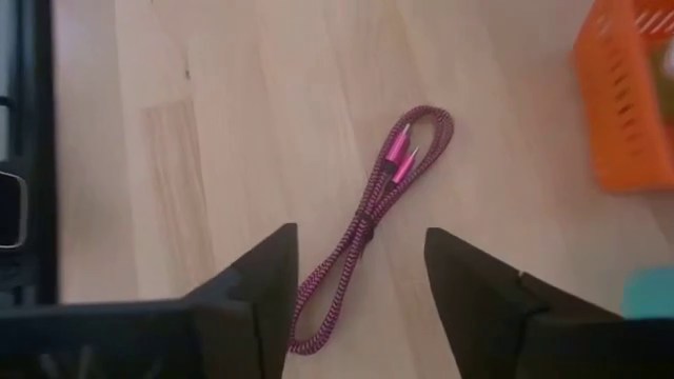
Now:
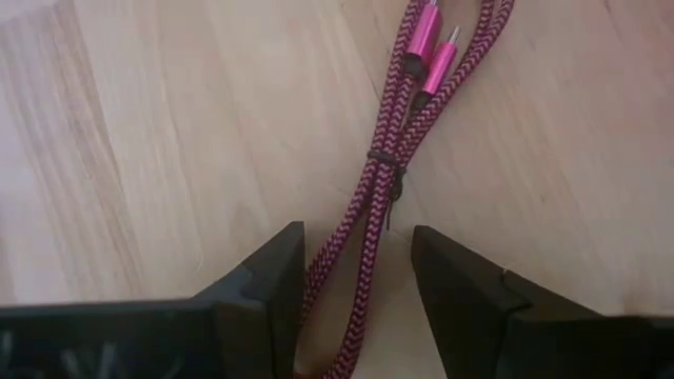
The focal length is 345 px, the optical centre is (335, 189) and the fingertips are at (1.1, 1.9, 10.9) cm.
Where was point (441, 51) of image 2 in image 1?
[407, 160]
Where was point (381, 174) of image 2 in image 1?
[361, 225]
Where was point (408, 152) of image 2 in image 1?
[379, 214]
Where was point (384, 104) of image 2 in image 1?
[368, 185]
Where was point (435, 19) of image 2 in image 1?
[404, 142]
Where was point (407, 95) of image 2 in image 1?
[382, 182]
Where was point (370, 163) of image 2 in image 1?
[355, 218]
